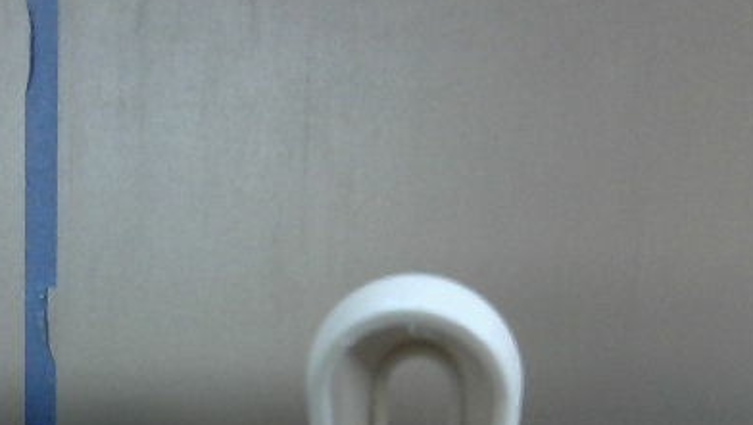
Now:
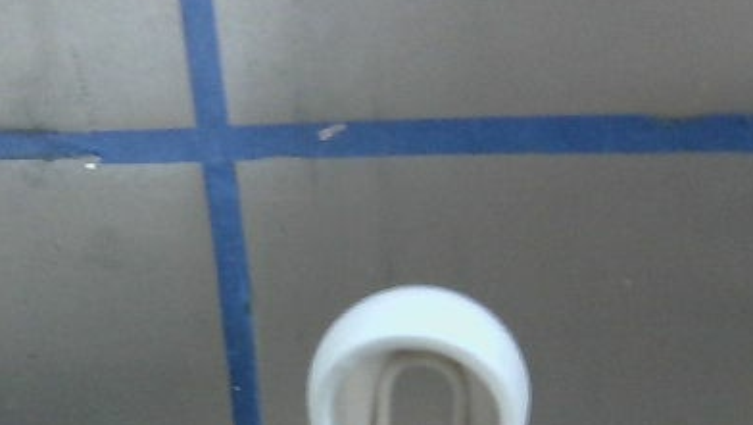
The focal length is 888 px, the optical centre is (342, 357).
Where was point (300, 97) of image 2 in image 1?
out of view
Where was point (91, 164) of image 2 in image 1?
out of view
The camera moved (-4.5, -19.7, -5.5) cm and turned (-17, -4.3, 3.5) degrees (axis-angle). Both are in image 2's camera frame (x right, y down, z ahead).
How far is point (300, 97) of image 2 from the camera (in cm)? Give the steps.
In image 1: out of view, so can't triangulate
Depth ≈ 24.9 cm
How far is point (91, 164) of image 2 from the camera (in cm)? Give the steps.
In image 1: out of view, so can't triangulate
Depth ≈ 26.9 cm
